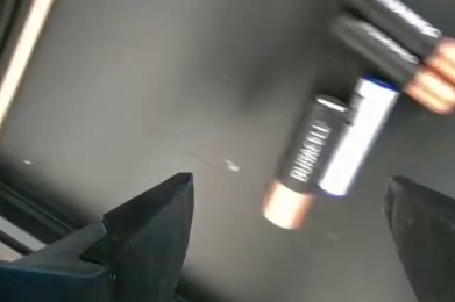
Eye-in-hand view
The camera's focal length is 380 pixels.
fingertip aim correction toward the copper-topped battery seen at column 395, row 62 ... Right: 3 centimetres, then up: 4 centimetres.
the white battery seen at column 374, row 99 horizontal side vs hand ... Right.
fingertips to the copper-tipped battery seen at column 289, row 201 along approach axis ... 2 centimetres.
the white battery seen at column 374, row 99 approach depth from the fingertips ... 2 centimetres.
